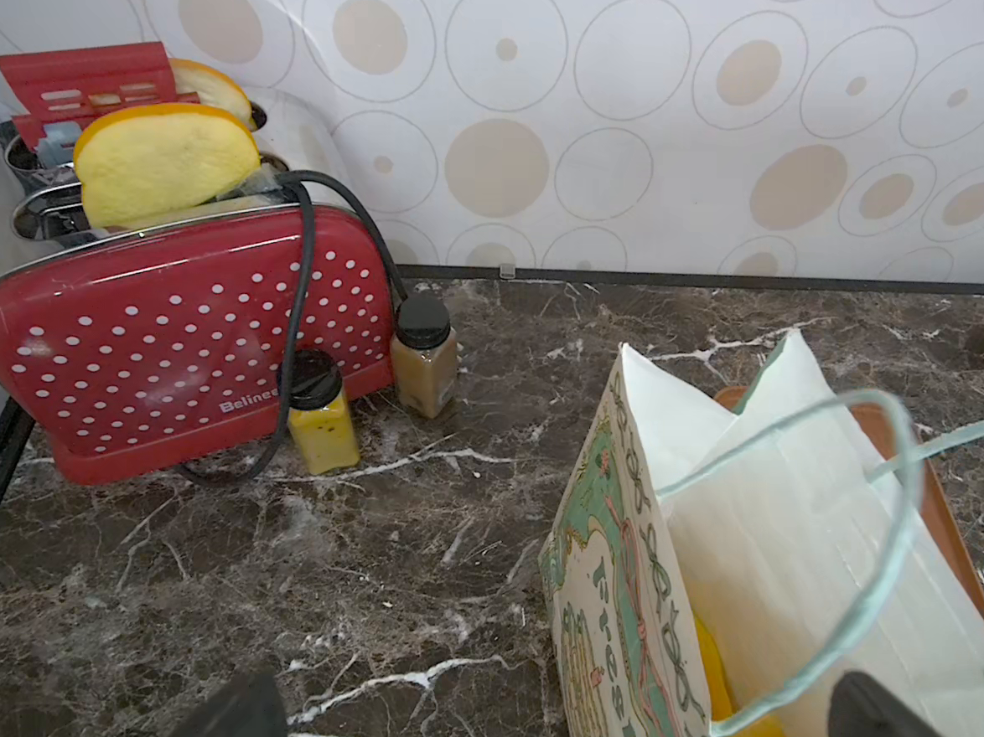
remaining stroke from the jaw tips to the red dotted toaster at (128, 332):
263 millimeters
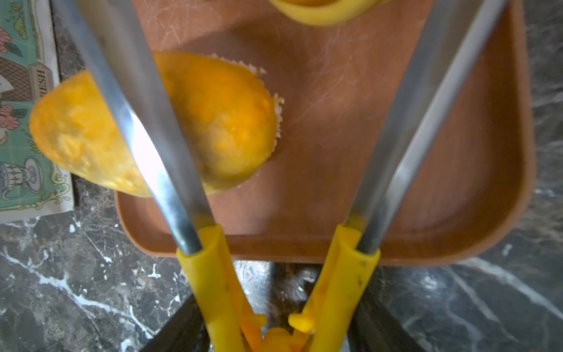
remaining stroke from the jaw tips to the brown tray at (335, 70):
46 millimeters
